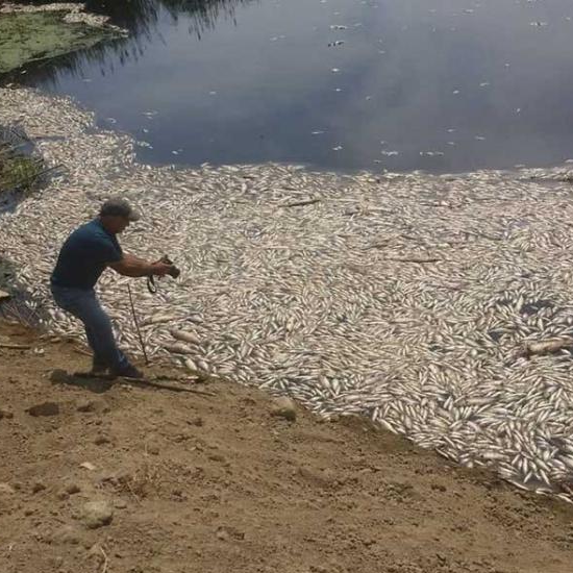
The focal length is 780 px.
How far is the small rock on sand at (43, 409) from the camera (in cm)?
729.1
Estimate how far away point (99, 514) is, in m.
5.414
